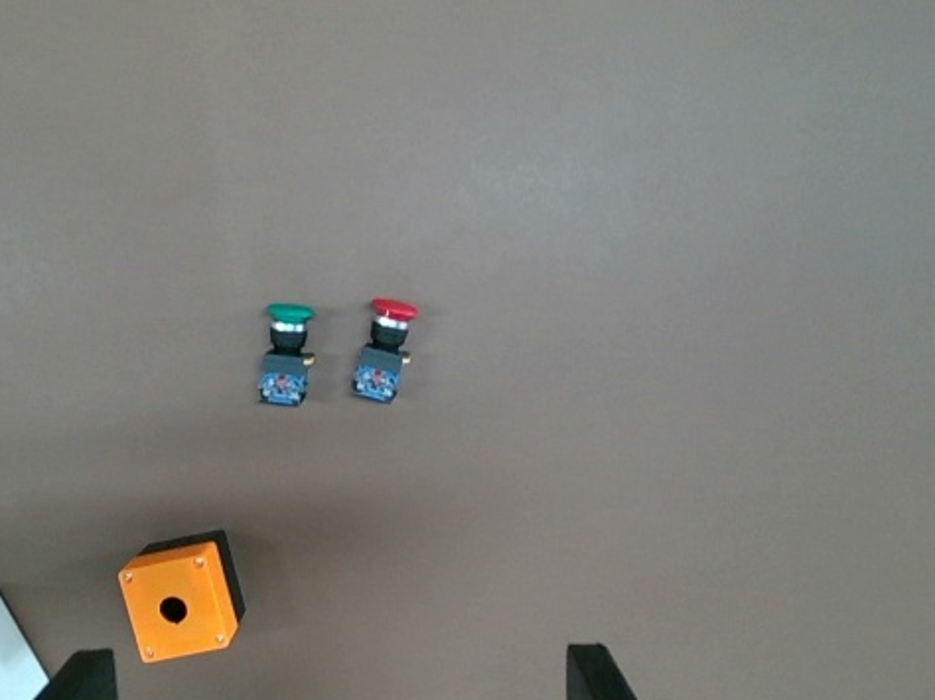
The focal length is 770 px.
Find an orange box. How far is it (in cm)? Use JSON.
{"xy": [180, 586], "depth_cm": 59.6}
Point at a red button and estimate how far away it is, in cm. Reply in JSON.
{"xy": [399, 310], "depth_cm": 59.9}
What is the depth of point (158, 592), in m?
0.597
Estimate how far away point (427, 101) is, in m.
0.597
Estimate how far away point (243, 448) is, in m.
0.643
